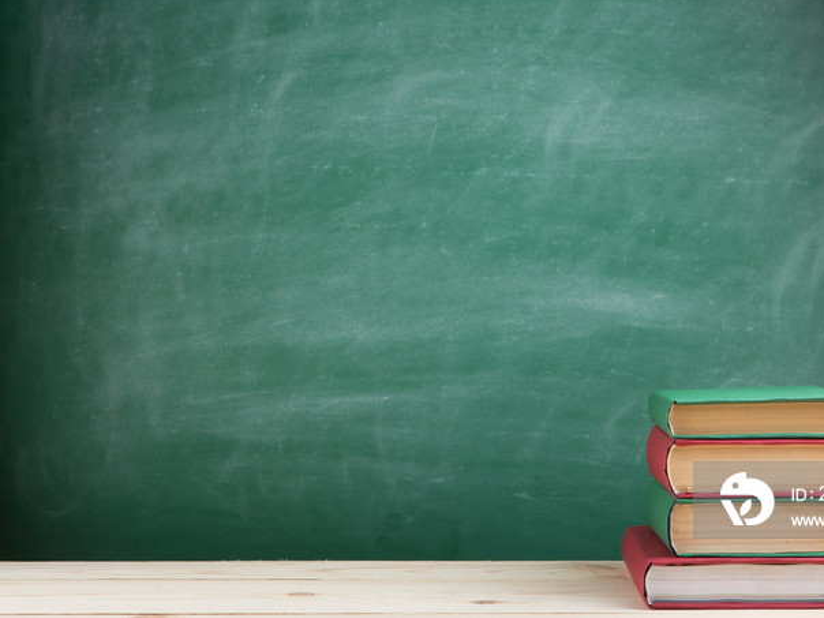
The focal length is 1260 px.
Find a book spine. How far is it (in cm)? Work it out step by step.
Pixel: (636, 561)
Endpoints: (628, 528), (647, 606)
Span in pixels = √((647 - 628)² + (606 - 528)²) = 80 px
True span ≈ 5.4 cm
Depth = focal length × true span / span in pixels = 1260 × 5.4 / 80 = 85.0 cm
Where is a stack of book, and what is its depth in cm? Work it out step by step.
Pixel: (748, 504)
Endpoints: (696, 389), (797, 607)
Span in pixels = √((797 - 696)² + (607 - 389)²) = 240 px
True span ≈ 15.7 cm
Depth = focal length × true span / span in pixels = 1260 × 15.7 / 240 = 82.4 cm
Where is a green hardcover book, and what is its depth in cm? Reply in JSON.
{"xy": [742, 538], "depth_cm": 81.9}
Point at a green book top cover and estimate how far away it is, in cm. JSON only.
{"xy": [745, 397], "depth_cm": 83.1}
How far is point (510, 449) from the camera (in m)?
1.075
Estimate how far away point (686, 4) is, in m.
1.087
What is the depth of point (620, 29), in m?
1.086
